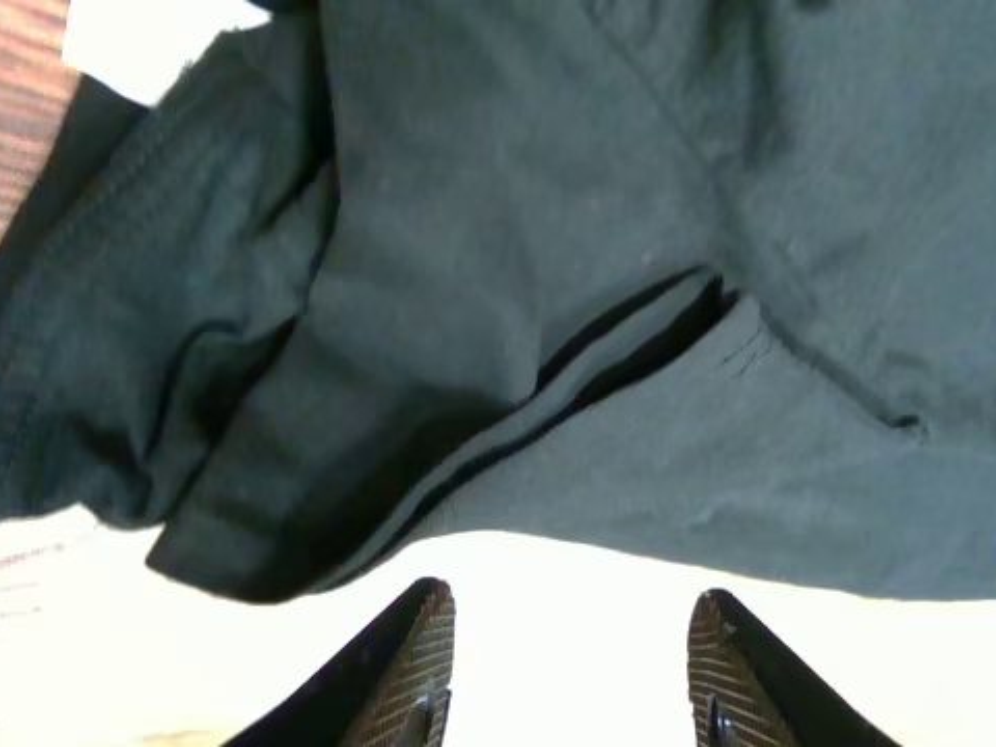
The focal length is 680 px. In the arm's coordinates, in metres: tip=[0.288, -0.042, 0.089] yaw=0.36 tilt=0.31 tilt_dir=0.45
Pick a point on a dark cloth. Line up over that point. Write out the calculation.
Dark cloth: pixel (706, 281)
Spot straight below the gripper: (462, 351)
Offset right in the picture ≈ 0.072 m
Offset up in the picture ≈ 0.015 m
Picture right, in the arm's axes = (cos(yaw), sin(yaw)) = (cos(0.36), sin(0.36)) = (0.936, 0.352)
Picture up, in the arm's axes = (-sin(yaw), cos(yaw)) = (-0.352, 0.936)
Move = offset right × picture right + offset up × picture up = 0.072 × (0.936, 0.352) + 0.015 × (-0.352, 0.936) = (0.062, 0.039) m
New position = tip + move = (0.288, -0.042) + (0.062, 0.039) = (0.350, -0.003) m
Length of the move = √(0.062² + 0.039²) = 0.073 m
Already lined up (within 0.02 m)? 0.073 ≥ 0.02, so no
